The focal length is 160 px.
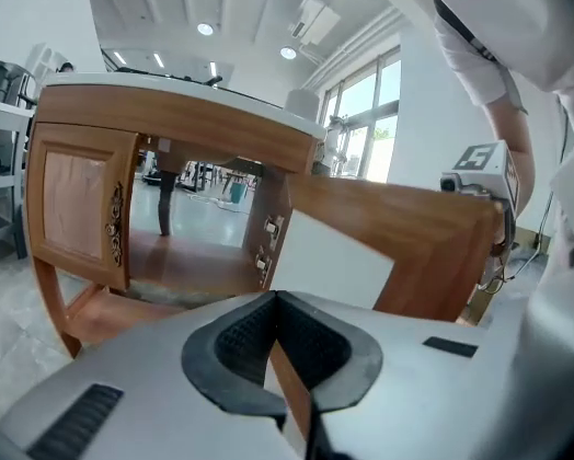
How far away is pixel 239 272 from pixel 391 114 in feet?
13.74

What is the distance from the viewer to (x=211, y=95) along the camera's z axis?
19.1cm

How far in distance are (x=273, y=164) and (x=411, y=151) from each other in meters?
3.03

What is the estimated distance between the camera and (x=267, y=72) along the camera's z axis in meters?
4.93

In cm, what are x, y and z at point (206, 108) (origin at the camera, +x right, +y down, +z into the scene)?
(-12.2, -18.3, 19.5)

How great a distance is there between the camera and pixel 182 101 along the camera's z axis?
0.581 ft

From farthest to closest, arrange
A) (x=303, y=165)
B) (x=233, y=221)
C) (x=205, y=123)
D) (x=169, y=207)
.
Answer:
(x=233, y=221) > (x=169, y=207) > (x=303, y=165) > (x=205, y=123)

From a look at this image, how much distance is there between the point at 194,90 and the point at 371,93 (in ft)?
16.57

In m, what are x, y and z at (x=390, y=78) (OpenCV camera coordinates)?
(2.575, -3.530, 2.641)

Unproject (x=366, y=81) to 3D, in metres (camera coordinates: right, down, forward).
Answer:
(2.344, -4.113, 3.360)

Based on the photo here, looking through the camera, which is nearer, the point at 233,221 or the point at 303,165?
the point at 303,165

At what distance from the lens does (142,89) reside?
0.476 feet

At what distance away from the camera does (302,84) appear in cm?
538.5

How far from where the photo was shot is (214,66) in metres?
4.39

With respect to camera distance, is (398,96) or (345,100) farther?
(345,100)

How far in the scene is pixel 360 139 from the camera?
11.940 feet

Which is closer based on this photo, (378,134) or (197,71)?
(378,134)

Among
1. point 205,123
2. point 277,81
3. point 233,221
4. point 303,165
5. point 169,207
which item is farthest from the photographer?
point 277,81

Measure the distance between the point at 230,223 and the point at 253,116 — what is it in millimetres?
1275

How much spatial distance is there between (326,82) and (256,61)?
9.863 ft

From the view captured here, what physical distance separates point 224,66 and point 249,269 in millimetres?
8037

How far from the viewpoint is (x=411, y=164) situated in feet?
7.21

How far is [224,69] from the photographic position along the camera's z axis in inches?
177.09
